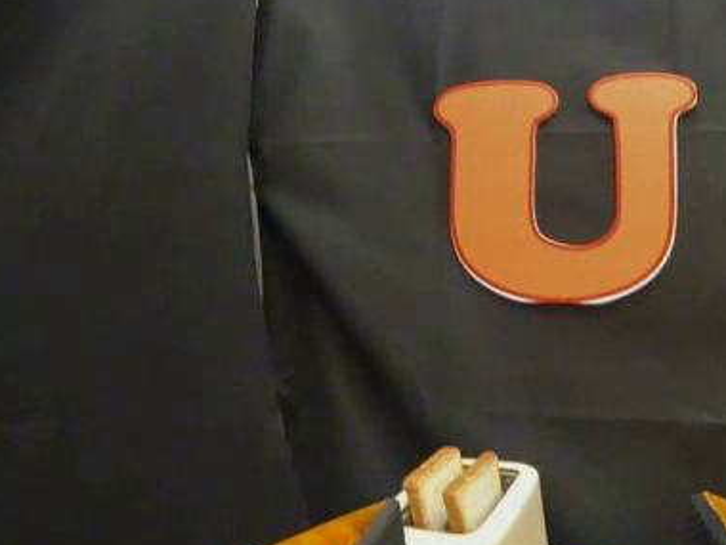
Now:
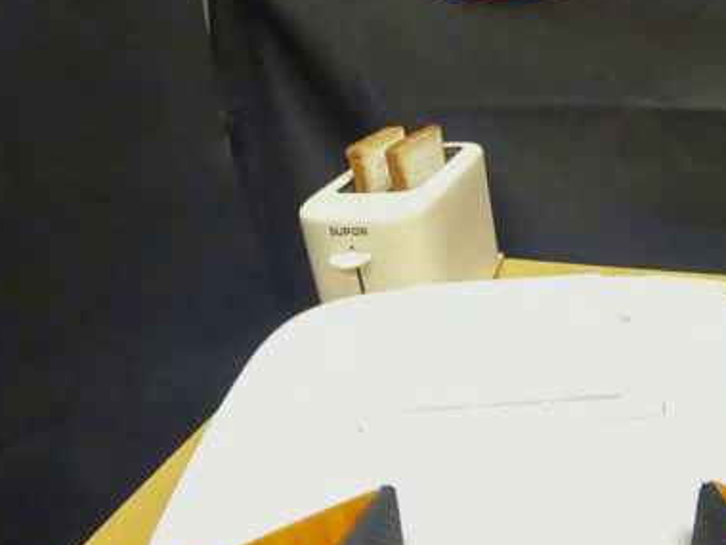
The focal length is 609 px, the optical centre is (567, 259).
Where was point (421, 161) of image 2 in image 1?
[477, 500]
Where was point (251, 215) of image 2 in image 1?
[304, 487]
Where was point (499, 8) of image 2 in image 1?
[558, 316]
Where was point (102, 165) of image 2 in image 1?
[146, 423]
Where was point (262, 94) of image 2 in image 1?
[314, 367]
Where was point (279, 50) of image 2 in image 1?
[332, 326]
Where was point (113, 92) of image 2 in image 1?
[160, 352]
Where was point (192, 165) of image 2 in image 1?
[239, 431]
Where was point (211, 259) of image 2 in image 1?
[254, 520]
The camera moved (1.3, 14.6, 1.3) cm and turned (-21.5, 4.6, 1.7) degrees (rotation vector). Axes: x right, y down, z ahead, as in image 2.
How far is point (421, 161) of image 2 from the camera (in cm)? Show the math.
Match in image 1: (477, 500)
Lens distortion: too large to triangulate
Estimated depth ≈ 51.8 cm
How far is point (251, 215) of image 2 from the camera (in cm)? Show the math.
Match in image 1: (304, 487)
Lens distortion: too large to triangulate
Estimated depth ≈ 78.3 cm
